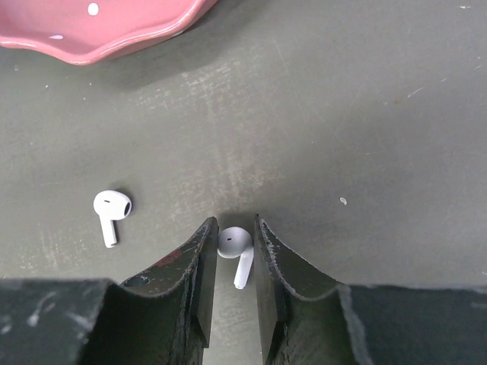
The off-center distance of the pink dish at column 81, row 32 from the gripper centerline is 81 mm to the left.
Looking down the gripper's axis, the fingertips are behind the pink dish at column 81, row 32 by 81 mm.
The camera is separated from the white earbud at column 236, row 243 by 146 mm.
